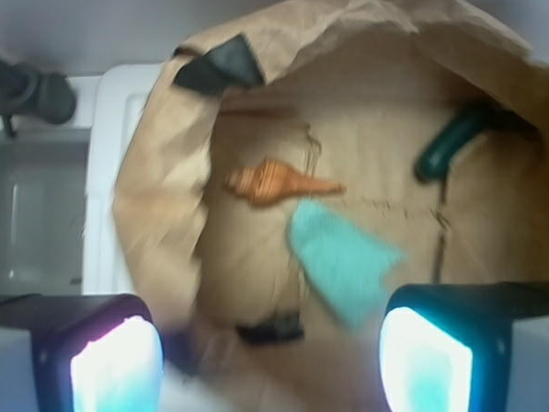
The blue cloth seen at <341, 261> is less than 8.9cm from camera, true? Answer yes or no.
No
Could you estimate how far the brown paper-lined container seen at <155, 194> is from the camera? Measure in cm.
13.3cm
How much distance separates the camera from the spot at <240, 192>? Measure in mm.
213mm
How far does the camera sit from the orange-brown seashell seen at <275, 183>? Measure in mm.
208mm
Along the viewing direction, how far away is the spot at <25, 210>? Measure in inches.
12.4in
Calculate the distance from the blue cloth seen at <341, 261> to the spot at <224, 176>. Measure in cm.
10.6cm
